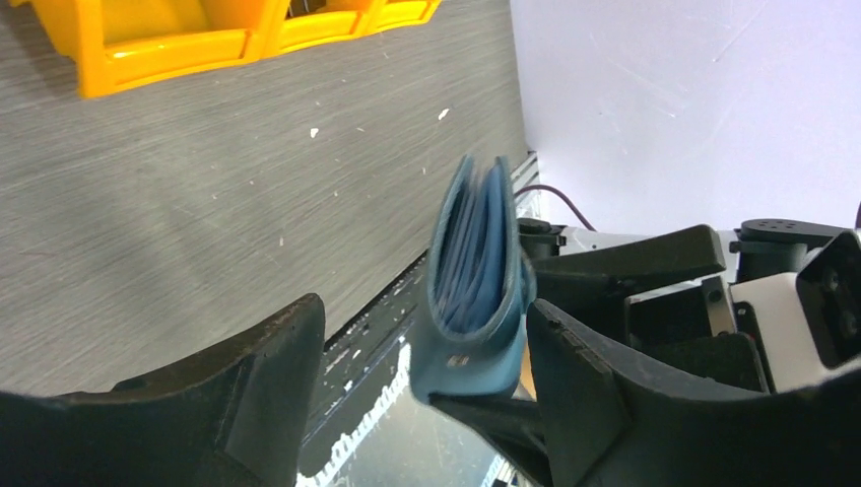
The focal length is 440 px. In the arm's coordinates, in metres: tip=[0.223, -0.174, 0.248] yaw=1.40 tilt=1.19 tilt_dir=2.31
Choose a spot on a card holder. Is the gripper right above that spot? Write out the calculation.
Card holder: at (476, 294)
Where the gripper would land: (423, 298)
Gap right in the picture ~ -0.004 m
Gap up in the picture ~ 0.003 m
Picture right, in the arm's axes = (cos(yaw), sin(yaw)) = (cos(1.40), sin(1.40)) = (0.170, 0.985)
Picture up, in the arm's axes = (-sin(yaw), cos(yaw)) = (-0.985, 0.170)
Move = gap right * picture right + gap up * picture up = -0.004 * (0.170, 0.985) + 0.003 * (-0.985, 0.170) = (-0.004, -0.003) m
Goal = tip + move = (0.223, -0.174) + (-0.004, -0.003) = (0.219, -0.177) m
Distance to move = sqrt((-0.004)**2 + (-0.003)**2) = 0.005 m
Lined up (within 0.02 m)? 0.005 < 0.02, so yes
